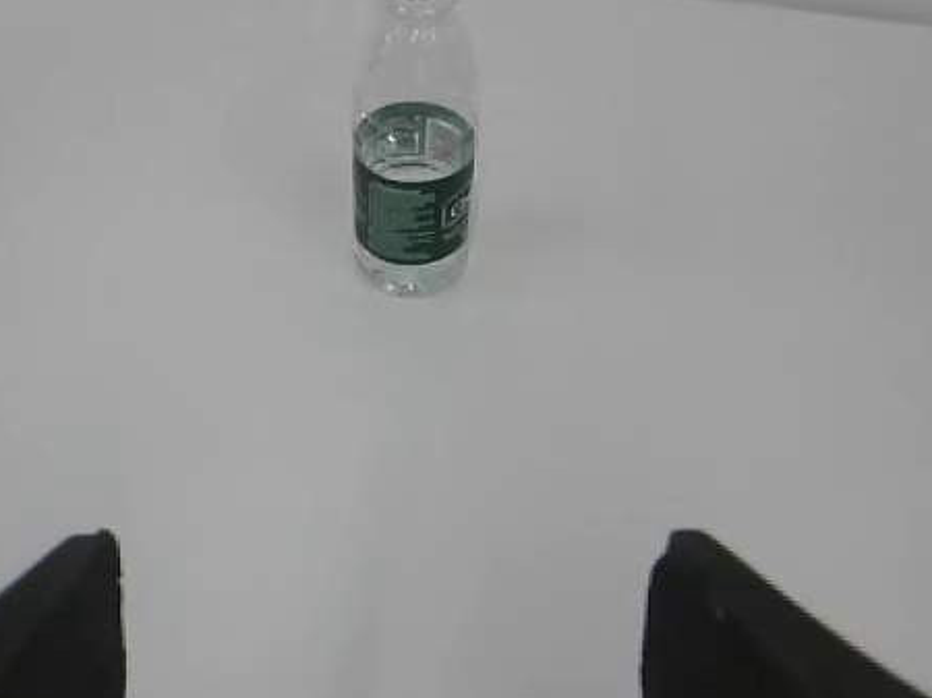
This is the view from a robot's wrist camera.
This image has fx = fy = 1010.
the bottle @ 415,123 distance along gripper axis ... 14 inches
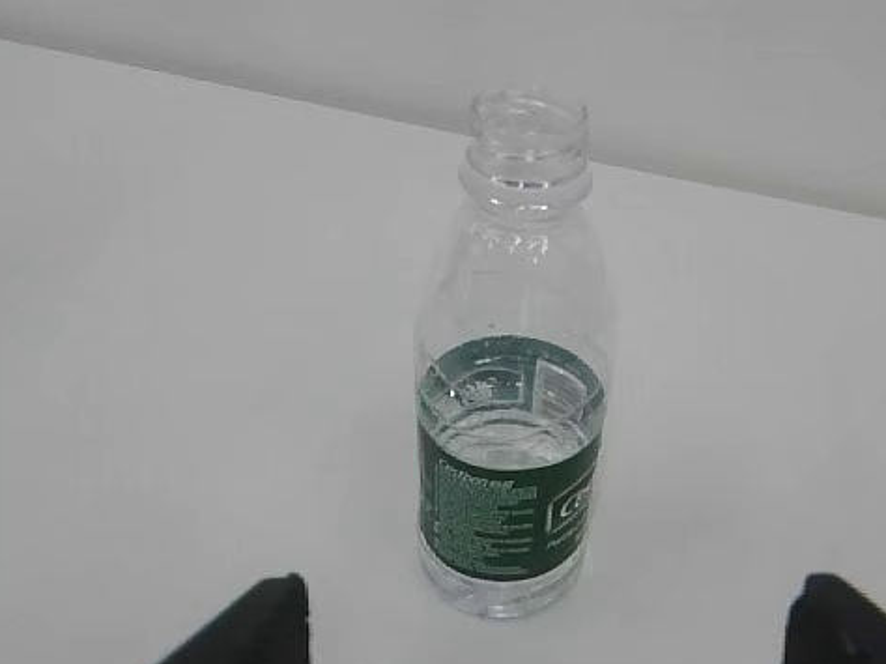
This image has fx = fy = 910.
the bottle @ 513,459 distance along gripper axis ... 5 inches
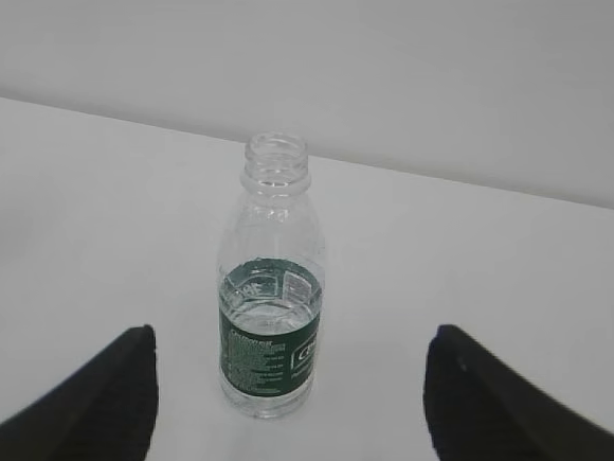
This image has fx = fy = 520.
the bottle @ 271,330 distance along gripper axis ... 5 inches
